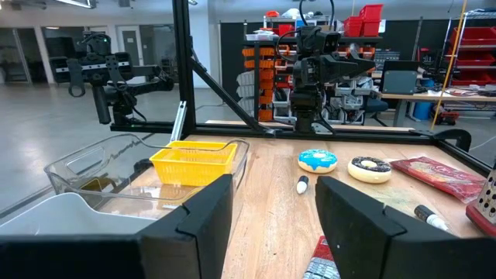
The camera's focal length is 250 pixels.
Prompt: Going 60 cm along the direction the fingers point: short of the frosted donut at x=318, y=161 still?
(A) Yes (B) No
Response: (B) No

Prompt: quick check: the frosted donut at x=318, y=161 left or right of the tool tip
(A) left (B) right
Response: (B) right

